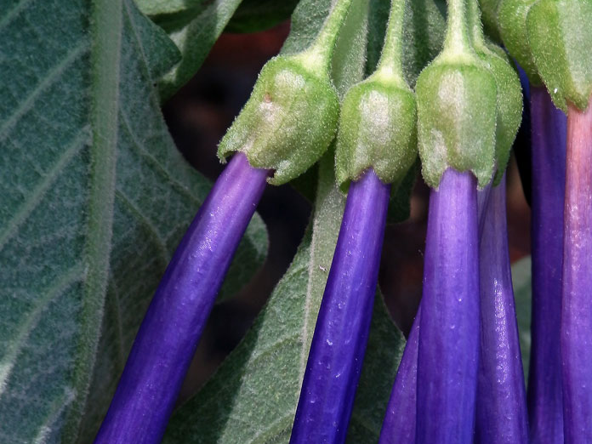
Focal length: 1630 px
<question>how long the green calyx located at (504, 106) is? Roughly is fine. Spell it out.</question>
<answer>One centimetre.</answer>
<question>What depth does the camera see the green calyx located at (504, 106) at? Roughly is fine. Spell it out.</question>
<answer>Thirteen centimetres.</answer>
